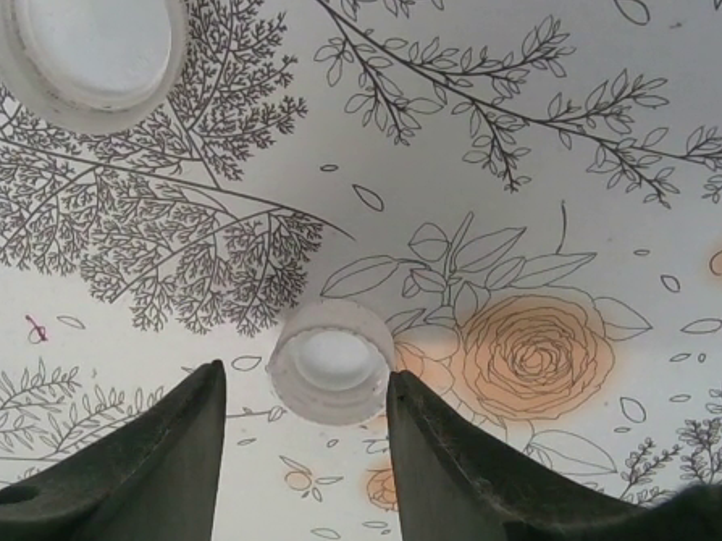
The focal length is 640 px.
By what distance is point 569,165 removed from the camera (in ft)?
0.463

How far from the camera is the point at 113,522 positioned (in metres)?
0.062

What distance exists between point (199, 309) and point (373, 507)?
0.269 feet

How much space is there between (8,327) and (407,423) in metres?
0.120

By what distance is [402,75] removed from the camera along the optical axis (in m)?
0.135

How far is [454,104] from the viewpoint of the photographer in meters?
0.137

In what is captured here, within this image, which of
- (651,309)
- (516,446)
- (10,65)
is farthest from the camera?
(516,446)

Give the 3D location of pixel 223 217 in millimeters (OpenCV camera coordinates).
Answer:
(-33, -13, 151)

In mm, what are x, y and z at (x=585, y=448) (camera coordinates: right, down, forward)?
(61, 48, 175)

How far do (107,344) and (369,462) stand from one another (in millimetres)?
81

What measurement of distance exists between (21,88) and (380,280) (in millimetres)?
90

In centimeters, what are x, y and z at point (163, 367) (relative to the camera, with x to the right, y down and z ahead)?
(-5.5, 2.7, 17.2)

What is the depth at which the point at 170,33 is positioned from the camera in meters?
0.132

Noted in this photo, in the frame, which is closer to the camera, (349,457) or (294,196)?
(294,196)

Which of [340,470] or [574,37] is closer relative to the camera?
[574,37]

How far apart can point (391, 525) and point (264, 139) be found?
0.124 m

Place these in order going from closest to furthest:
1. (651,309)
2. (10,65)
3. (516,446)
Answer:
(10,65) → (651,309) → (516,446)

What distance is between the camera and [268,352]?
16.7 cm

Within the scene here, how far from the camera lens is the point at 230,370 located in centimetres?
17.1

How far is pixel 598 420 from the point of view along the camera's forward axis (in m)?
0.171

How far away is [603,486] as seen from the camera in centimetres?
18.0

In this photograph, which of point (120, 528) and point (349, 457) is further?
point (349, 457)

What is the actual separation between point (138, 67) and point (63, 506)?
0.329 feet
